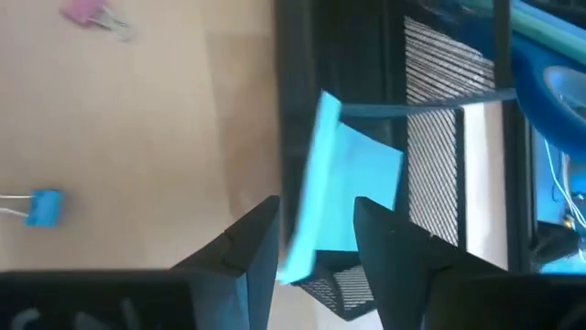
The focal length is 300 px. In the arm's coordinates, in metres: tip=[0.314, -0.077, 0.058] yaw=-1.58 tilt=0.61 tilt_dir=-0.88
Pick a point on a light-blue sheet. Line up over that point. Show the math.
Light-blue sheet: at (352, 184)
Where the gripper would land: (251, 197)
Offset right in the image ≈ 0.071 m
Offset up in the image ≈ 0.007 m
Image right, in the arm's axes = (cos(yaw), sin(yaw)) = (cos(-1.58), sin(-1.58)) = (-0.009, -1.000)
Image up, in the arm's axes = (-sin(yaw), cos(yaw)) = (1.000, -0.009)
Move = offset right × image right + offset up × image up = 0.071 × (-0.009, -1.000) + 0.007 × (1.000, -0.009) = (0.006, -0.071) m
New position = tip + move = (0.314, -0.077) + (0.006, -0.071) = (0.320, -0.148) m
Length of the move = √(0.006² + (-0.071)²) = 0.071 m
Lined up before moving (within 0.02 m)? 0.071 ≥ 0.02, so no
